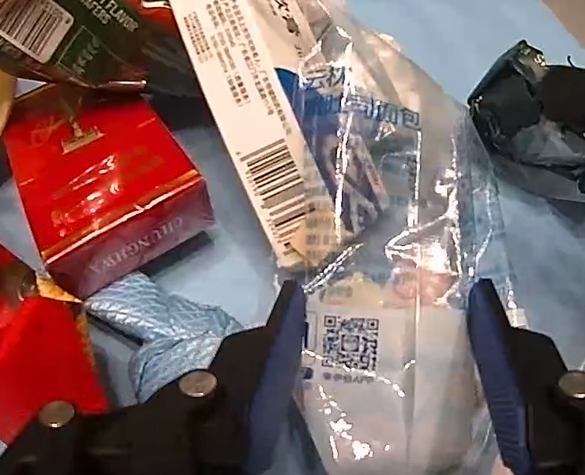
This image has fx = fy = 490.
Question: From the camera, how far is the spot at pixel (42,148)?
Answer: 15.3 centimeters

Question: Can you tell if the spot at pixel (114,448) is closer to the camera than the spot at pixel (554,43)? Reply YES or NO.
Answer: YES

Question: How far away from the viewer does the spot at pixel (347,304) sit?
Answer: 12.1 centimeters

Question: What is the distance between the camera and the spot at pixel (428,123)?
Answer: 13.8 centimeters

